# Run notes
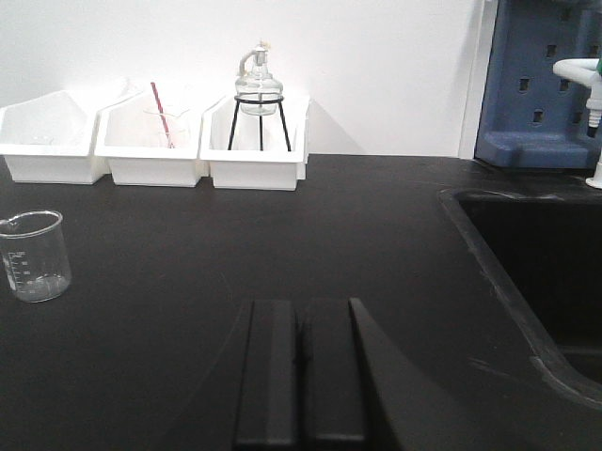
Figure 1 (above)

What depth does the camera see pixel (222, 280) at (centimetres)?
49.1
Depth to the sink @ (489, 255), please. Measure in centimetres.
55.4
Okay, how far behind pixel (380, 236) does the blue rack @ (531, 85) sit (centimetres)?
22.8
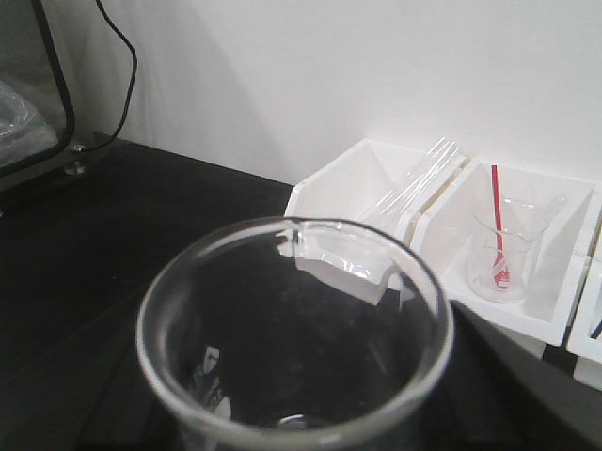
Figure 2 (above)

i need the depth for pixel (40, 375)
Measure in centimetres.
49.1
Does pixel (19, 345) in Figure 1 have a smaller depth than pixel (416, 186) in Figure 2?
yep
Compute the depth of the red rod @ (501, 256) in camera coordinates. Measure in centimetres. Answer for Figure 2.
55.6
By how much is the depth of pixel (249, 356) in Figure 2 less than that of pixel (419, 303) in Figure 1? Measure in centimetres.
33.9
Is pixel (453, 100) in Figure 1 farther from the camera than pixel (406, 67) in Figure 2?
yep
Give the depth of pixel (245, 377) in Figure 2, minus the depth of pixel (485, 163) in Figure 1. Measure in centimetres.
-74.1
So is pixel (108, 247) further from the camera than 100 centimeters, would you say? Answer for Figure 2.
nope
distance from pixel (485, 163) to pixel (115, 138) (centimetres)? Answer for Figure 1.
64.2
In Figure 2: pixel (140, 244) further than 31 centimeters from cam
yep
